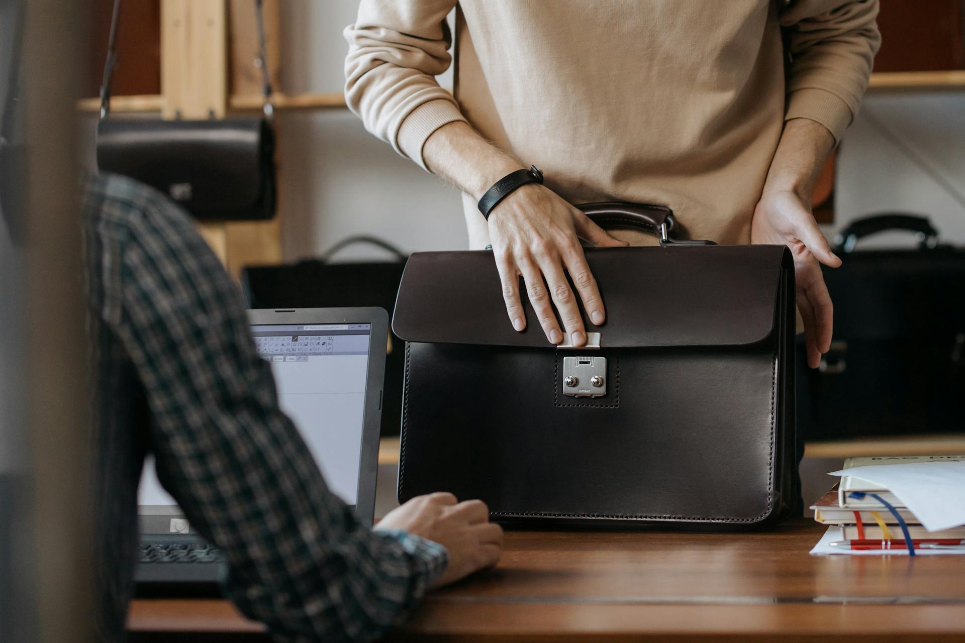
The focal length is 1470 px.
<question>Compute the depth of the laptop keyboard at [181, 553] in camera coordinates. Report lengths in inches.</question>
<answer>About 49.6 in from the camera.</answer>
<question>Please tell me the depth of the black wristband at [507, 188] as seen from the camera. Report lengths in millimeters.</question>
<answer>The camera is 1493 mm from the black wristband at [507, 188].</answer>
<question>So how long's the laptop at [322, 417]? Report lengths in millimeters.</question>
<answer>It's 364 mm long.</answer>
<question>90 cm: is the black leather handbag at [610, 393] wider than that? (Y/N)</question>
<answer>N</answer>
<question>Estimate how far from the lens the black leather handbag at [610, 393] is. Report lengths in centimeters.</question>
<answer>About 144.4 cm.</answer>
